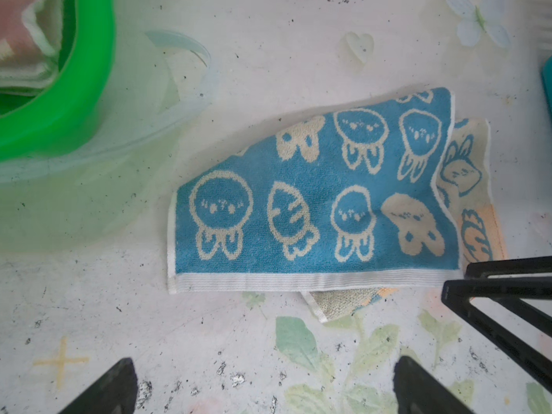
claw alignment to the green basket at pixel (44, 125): Left 9.3 centimetres, up 7.3 centimetres.
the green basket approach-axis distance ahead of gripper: 5.7 centimetres.
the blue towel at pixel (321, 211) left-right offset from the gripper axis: Right 4.9 centimetres.
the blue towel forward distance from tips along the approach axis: 14.3 centimetres.
